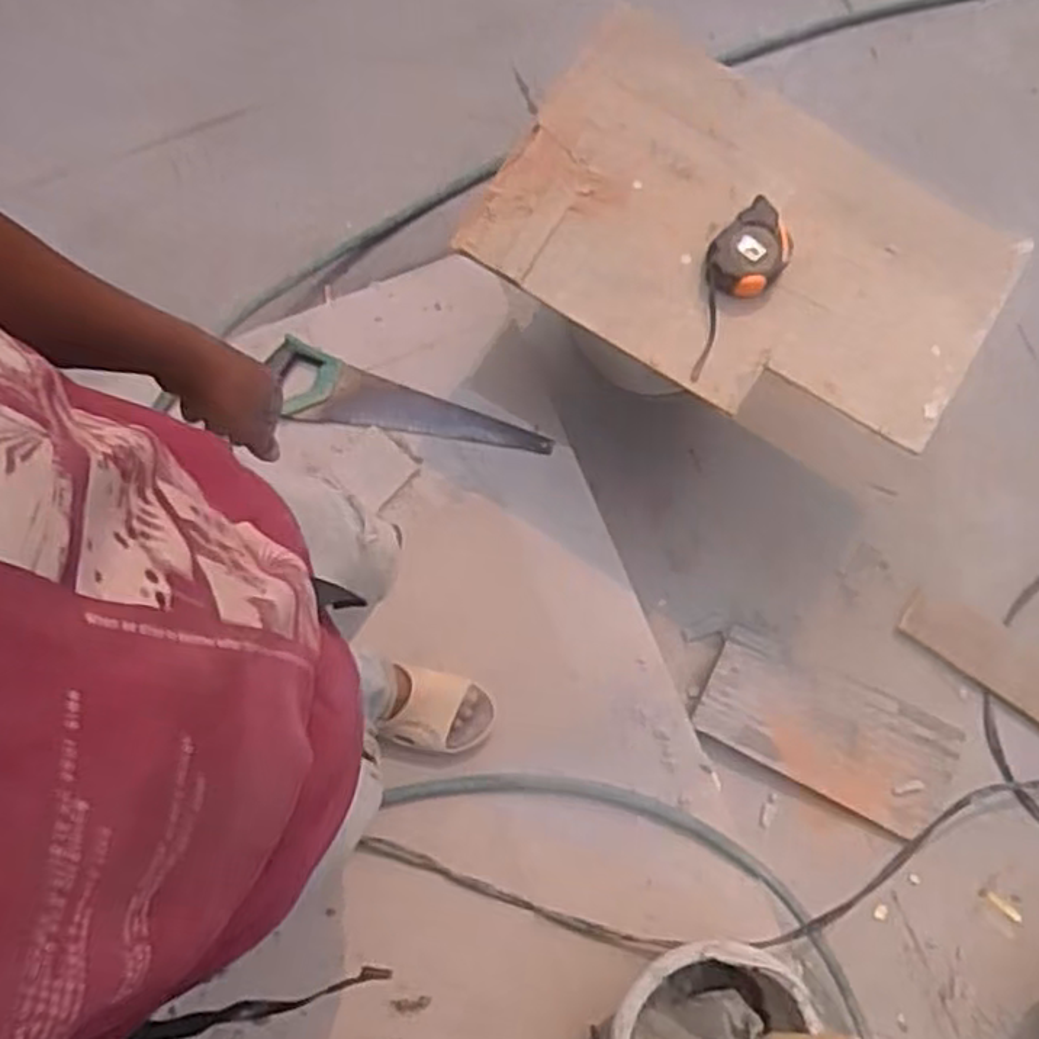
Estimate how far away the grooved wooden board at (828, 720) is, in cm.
139.8
